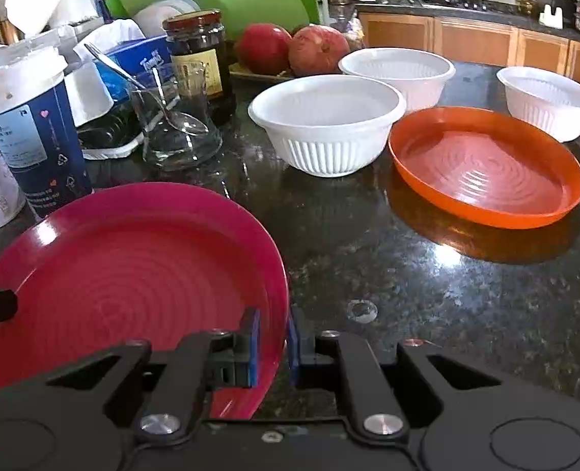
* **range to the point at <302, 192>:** 31.6 cm
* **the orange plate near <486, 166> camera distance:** 31.5 cm
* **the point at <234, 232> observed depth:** 18.9 cm
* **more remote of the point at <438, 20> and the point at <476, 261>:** The point at <438, 20>
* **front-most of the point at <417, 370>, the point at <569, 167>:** The point at <417, 370>
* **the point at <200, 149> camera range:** 36.6 cm
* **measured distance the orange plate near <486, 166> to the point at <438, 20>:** 237.7 cm
